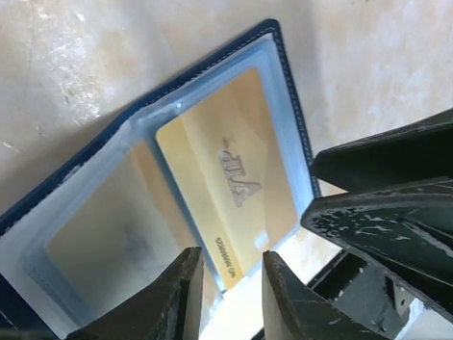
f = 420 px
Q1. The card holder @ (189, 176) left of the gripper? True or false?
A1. True.

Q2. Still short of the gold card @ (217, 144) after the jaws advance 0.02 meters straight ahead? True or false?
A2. True.

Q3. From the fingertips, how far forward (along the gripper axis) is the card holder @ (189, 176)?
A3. About 3.1 centimeters.

